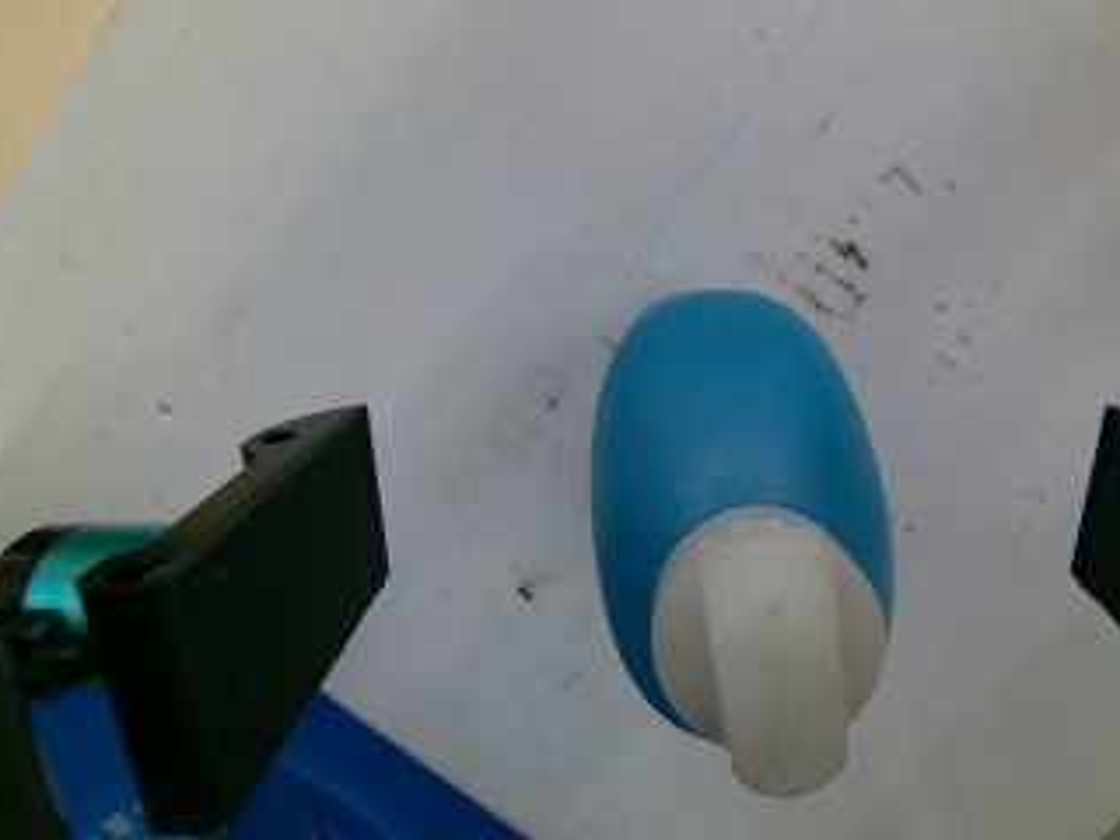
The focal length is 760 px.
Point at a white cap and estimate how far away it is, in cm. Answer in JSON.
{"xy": [768, 621], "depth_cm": 9.8}
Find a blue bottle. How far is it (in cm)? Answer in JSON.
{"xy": [736, 484], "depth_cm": 11.9}
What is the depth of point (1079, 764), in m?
0.31
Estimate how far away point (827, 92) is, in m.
0.27
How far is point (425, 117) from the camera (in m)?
0.27
